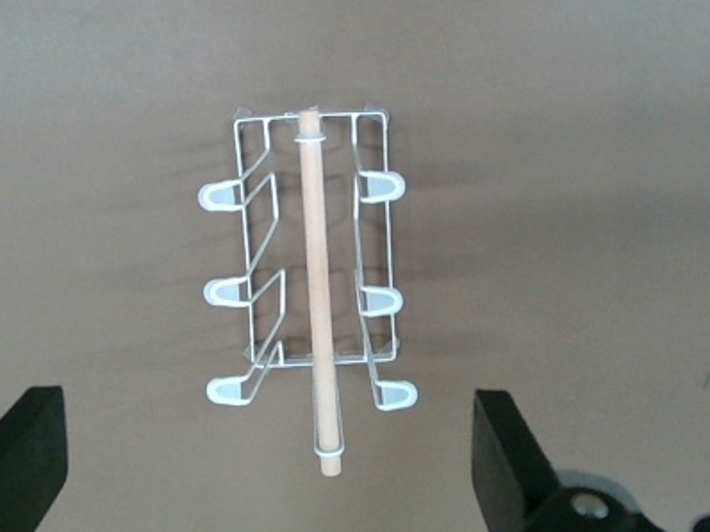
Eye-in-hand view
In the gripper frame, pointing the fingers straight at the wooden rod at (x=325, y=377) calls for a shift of 0.7 inches right and 4.0 inches down.
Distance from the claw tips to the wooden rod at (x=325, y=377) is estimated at 12.2 inches.
